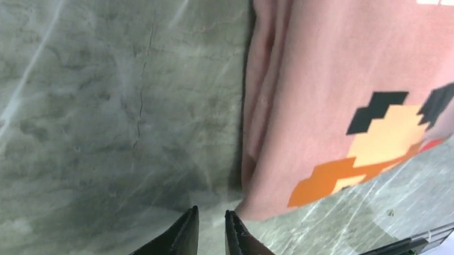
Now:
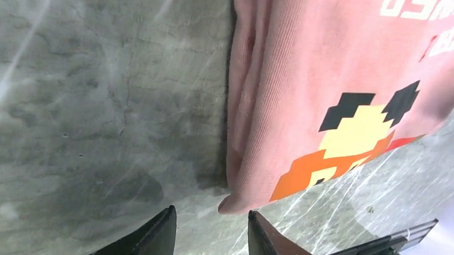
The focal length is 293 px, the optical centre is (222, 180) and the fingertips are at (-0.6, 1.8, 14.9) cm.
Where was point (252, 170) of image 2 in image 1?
[267, 175]
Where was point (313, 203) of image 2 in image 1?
[332, 208]
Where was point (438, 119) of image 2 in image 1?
out of view
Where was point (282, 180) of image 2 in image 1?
[302, 185]
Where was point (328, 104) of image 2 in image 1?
[356, 104]
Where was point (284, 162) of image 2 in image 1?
[304, 167]
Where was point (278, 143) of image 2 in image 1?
[296, 146]
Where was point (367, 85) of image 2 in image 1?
[400, 82]
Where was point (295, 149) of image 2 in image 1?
[317, 154]
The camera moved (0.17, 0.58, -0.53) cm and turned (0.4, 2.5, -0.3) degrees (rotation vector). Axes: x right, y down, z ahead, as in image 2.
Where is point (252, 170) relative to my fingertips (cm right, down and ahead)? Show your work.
Same point in image 1: (267, 175)
Lens distortion: small
With the camera's turn undone = (267, 175) rotated by (-0.4, -2.5, 0.3) degrees = (254, 177)
Parallax in y = 177 − 170 = 7 px, too small to triangulate
Depth ≈ 13.8 cm
Right of the camera = (x − centre x) × depth ÷ focal length = (252 − 222) × 13.8 ÷ 293 = 1.4 cm
Down from the camera = (y − centre y) × depth ÷ focal length = (170 − 180) × 13.8 ÷ 293 = -0.5 cm
From the fingertips = (right, down, depth) − fingertips = (1.4, -0.5, 13.8) − (-0.6, 1.8, 14.9) = (2.0, -2.3, -1.1) cm
Would the fingertips close on that exact spot? no
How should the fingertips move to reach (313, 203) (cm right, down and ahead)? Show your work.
Same point in image 1: (332, 208)
Lens distortion: small
With the camera's turn undone = (332, 208) rotated by (-0.4, -2.5, 0.3) degrees = (318, 210)
Parallax in y = 210 − 203 = 7 px, too small to triangulate
Depth ≈ 25.4 cm
Right of the camera = (x − centre x) × depth ÷ focal length = (313 − 222) × 25.4 ÷ 293 = 7.9 cm
Down from the camera = (y − centre y) × depth ÷ focal length = (203 − 180) × 25.4 ÷ 293 = 2.0 cm
From the fingertips = (right, down, depth) − fingertips = (7.9, 2.0, 25.4) − (-0.6, 1.8, 14.9) = (8.5, 0.2, 10.5) cm
Would the fingertips close on that exact spot? no
